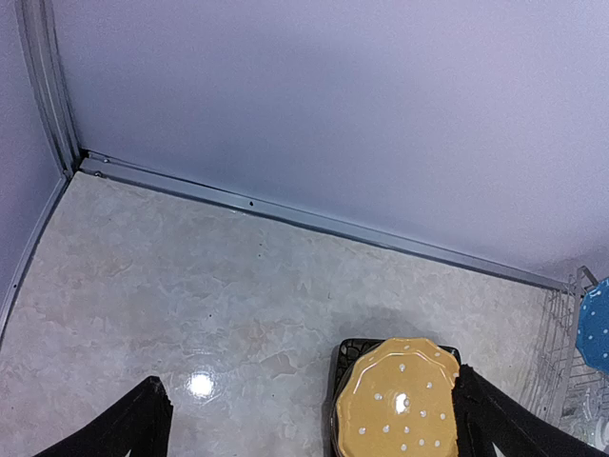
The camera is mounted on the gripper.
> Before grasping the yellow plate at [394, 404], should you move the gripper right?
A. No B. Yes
B
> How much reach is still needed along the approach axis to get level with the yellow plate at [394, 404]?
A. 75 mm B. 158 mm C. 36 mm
B
